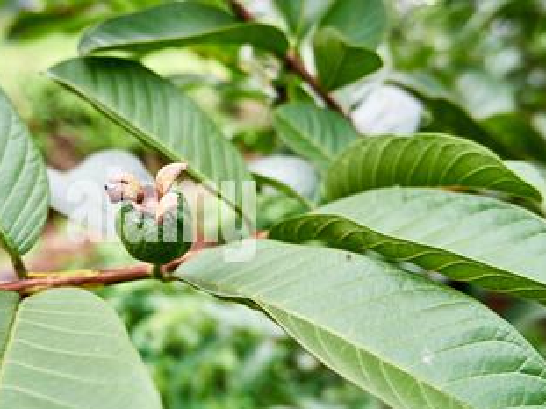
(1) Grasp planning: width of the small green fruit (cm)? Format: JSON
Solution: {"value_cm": 2.0}
